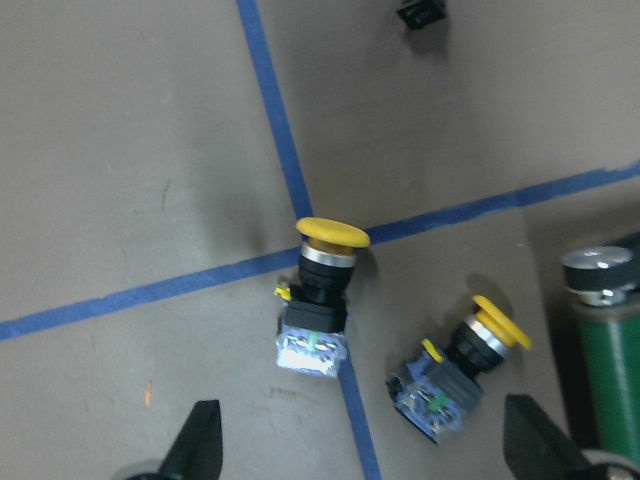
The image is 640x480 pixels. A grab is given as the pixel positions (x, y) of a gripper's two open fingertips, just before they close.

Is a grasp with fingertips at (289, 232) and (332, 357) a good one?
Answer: No

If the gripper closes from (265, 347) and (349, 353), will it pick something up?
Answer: Yes

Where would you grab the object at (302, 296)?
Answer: [[243, 294], [382, 284]]

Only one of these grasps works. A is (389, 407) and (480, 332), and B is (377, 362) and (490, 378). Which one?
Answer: B

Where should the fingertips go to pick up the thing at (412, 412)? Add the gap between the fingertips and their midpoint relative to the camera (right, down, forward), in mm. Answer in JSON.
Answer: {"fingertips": [[406, 327], [485, 385]], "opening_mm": 61, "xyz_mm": [72, 67, 269]}

